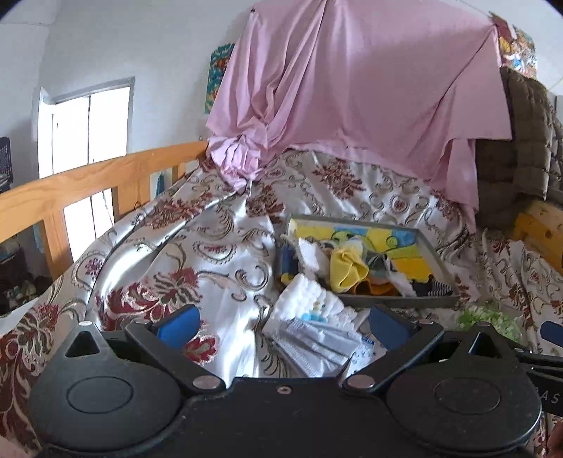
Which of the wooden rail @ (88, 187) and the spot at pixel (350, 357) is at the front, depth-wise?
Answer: The spot at pixel (350, 357).
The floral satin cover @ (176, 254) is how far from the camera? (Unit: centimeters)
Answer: 34.4 cm.
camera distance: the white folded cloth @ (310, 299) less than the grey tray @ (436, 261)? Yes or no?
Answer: Yes.
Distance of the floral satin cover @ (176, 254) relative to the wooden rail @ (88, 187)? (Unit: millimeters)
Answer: 207 mm.
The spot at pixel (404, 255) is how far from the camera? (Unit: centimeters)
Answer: 58.6 cm.
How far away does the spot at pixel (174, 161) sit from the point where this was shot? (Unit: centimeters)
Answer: 63.3 cm.
